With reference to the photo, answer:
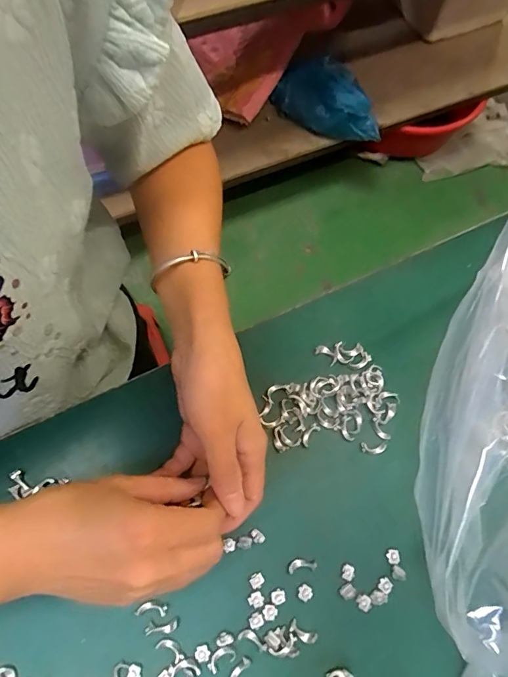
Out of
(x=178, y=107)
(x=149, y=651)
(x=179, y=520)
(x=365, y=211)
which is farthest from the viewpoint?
(x=365, y=211)

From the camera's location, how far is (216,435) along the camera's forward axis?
253 mm

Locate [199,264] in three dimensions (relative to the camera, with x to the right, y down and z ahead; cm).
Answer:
(-3.8, -5.2, 30.1)

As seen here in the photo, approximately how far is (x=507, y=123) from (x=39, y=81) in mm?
1578

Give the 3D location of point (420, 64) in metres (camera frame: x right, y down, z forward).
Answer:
(0.495, -0.815, 1.278)

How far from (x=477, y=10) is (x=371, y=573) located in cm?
149.0

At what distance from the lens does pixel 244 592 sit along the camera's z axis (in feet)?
0.96

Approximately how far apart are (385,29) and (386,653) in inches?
61.78

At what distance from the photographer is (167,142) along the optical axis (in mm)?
317

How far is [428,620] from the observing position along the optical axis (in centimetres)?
29.0

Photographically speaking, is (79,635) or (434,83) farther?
(434,83)

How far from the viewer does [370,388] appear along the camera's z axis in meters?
0.34

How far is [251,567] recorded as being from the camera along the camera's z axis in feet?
0.98

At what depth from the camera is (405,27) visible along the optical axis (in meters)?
1.27

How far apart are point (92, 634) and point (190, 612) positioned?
0.06 m

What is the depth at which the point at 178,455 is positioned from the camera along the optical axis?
0.980 ft

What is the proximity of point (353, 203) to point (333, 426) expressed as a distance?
106.2 cm

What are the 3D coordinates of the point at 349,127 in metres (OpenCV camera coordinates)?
(0.227, -0.501, 1.020)

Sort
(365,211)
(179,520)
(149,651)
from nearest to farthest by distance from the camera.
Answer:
(179,520), (149,651), (365,211)

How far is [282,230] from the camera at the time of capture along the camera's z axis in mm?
1220

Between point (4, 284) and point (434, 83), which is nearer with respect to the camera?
point (4, 284)

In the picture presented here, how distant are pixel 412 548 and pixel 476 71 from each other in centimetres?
139.2

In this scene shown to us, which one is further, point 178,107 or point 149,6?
point 178,107
